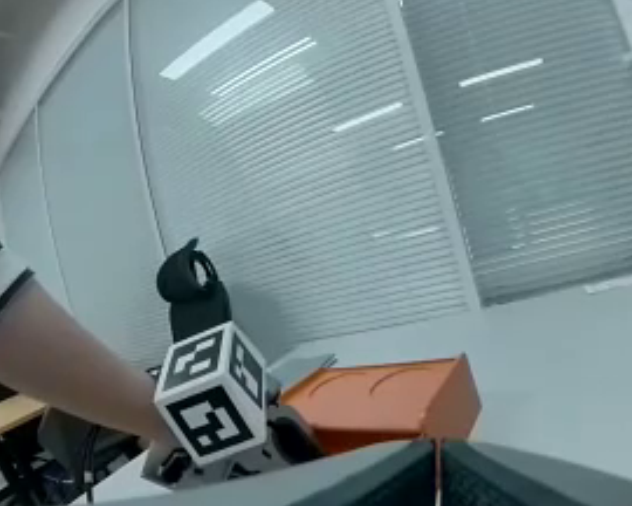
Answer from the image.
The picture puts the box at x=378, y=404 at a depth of 0.38 metres.
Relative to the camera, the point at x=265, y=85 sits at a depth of 1.09 metres.
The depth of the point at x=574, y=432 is 0.27 metres.
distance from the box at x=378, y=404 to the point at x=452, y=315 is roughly 0.56 metres
